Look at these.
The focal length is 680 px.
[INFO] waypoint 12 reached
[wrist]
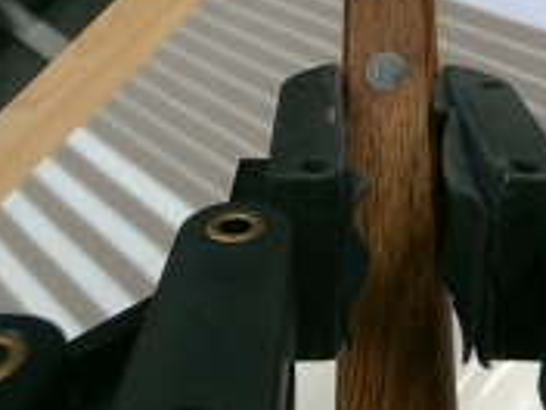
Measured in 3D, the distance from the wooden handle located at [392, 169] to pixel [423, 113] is 1.0 cm.
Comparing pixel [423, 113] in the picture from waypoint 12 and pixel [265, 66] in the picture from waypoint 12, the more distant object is pixel [265, 66] in the picture from waypoint 12.
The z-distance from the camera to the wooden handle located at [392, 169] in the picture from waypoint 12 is 10.0 cm.
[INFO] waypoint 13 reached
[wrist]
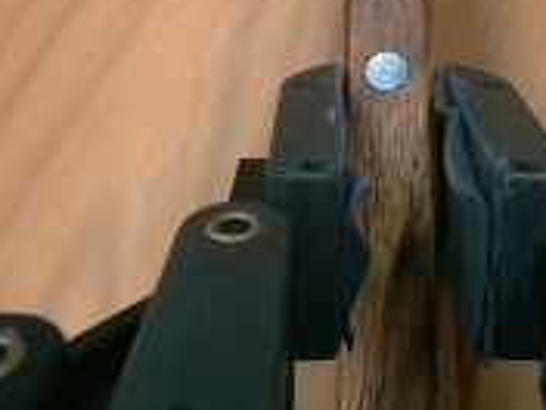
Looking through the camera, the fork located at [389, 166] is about 9.5 cm away.
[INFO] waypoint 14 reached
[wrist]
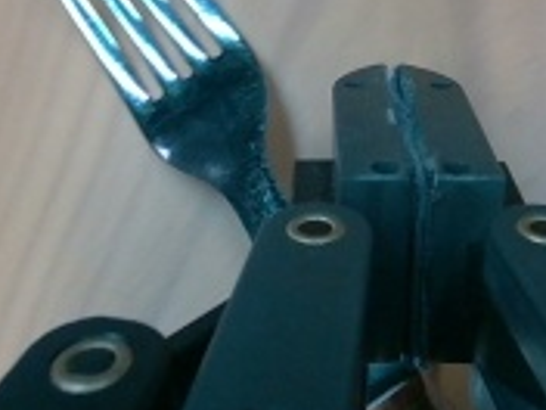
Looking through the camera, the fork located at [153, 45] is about 12.7 cm away.
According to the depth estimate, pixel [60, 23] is 13.5 cm from the camera.
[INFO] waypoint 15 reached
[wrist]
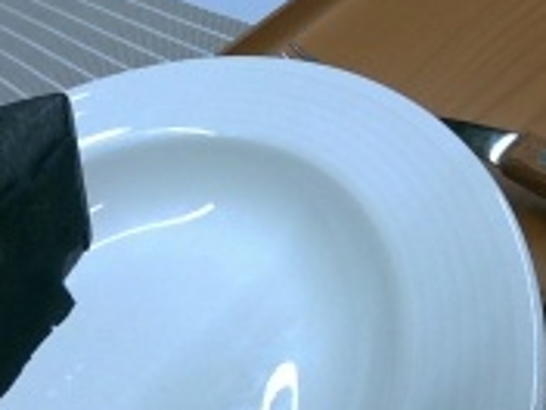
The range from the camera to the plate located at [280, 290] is 18.7 cm.
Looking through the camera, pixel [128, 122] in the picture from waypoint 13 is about 13.6 cm away.
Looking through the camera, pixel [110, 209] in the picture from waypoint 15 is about 22.2 cm away.
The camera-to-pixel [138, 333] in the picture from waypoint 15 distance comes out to 19.5 cm.
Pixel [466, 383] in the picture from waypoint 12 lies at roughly 20.9 cm from the camera.
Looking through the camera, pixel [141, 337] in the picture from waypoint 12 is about 6.3 cm away.
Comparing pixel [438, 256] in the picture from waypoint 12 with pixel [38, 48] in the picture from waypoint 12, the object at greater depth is pixel [38, 48] in the picture from waypoint 12.
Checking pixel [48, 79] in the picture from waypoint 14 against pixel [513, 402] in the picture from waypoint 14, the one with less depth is pixel [513, 402] in the picture from waypoint 14.
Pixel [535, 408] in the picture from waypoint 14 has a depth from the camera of 6.9 cm.
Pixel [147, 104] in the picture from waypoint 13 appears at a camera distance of 13.6 cm.
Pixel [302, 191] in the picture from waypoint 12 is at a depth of 8.1 cm.
